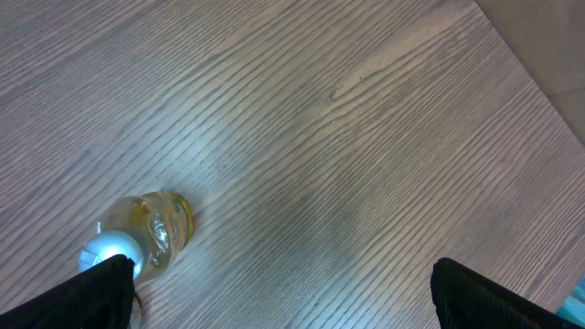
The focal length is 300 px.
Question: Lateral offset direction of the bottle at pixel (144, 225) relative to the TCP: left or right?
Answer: left

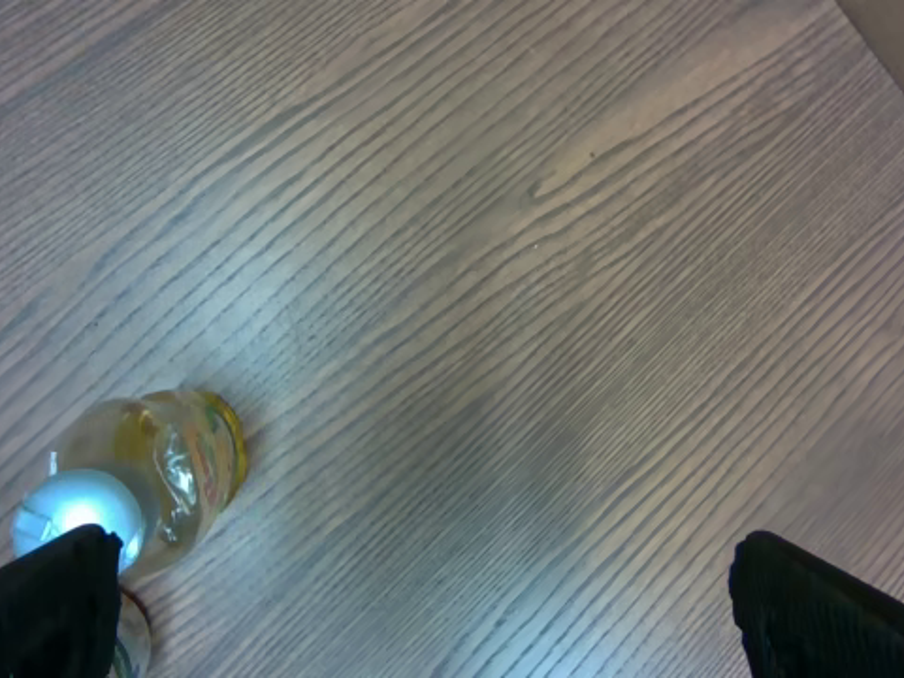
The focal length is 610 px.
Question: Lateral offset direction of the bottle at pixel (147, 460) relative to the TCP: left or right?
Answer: left

